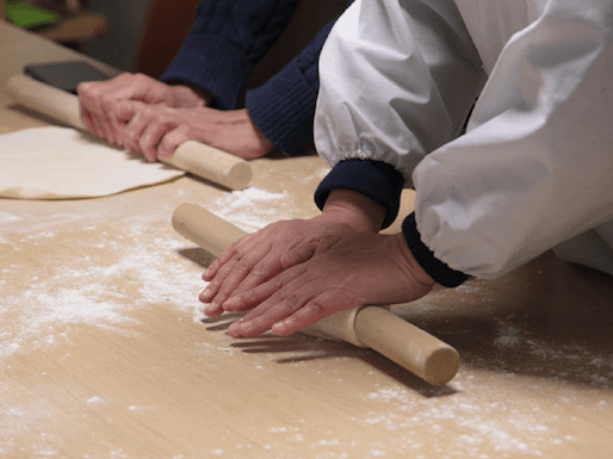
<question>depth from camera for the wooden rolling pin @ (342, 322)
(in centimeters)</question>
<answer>About 117.6 cm.</answer>
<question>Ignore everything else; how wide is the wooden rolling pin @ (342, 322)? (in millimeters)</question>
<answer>About 31 mm.</answer>
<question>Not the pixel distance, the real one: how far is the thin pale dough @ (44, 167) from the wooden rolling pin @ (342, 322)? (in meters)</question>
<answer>About 0.585 m.</answer>
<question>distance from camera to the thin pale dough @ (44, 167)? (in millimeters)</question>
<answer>About 1607 mm.</answer>
